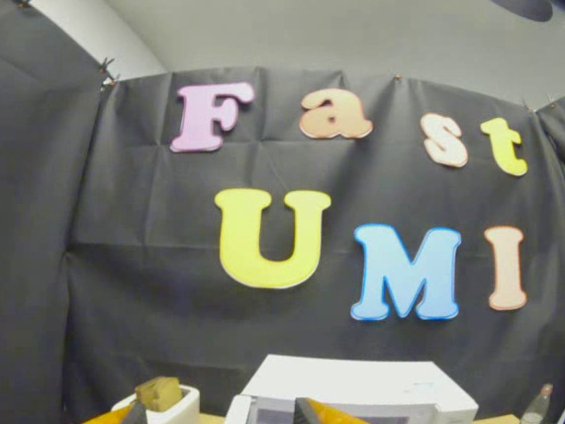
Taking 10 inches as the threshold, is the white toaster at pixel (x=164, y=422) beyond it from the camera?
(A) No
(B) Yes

B

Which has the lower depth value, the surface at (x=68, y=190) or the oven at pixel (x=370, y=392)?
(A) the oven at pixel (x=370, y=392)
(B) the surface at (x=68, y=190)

A

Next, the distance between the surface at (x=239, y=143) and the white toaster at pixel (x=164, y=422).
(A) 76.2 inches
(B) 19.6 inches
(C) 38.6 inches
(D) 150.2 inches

C

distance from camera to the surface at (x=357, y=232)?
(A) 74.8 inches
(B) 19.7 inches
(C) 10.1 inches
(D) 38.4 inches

D

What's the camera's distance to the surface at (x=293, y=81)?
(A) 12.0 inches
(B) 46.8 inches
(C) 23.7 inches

B

